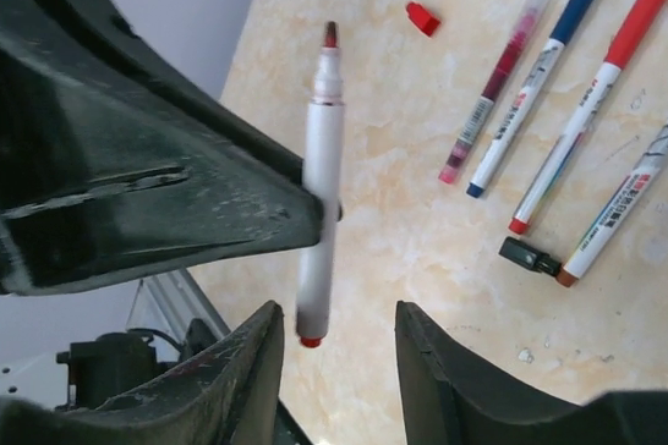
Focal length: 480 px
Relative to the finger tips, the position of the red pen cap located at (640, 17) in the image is higher.
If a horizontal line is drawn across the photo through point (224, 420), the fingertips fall above it.
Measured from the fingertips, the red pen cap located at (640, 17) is 21.8 centimetres away.
